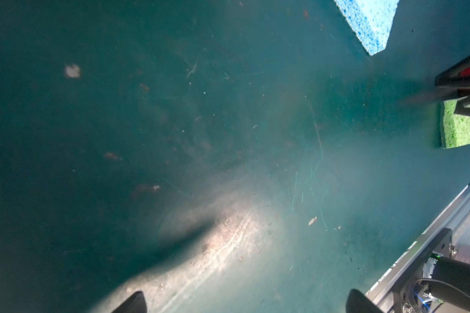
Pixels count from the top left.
Operator: Figure out the distance from the fingertips to the green sponge @ 463,130. Use mm. Roughly is fine.
Robot: ~428 millimeters
Operator: How far left or right of the fingertips is the light blue sponge @ 367,5 in mm? Roughly is fine.
Robot: right by 108 millimeters
Operator: Could you estimate how far the light blue sponge @ 367,5 is from the camera in mm? Roughly is fine.
Robot: ~174 millimeters
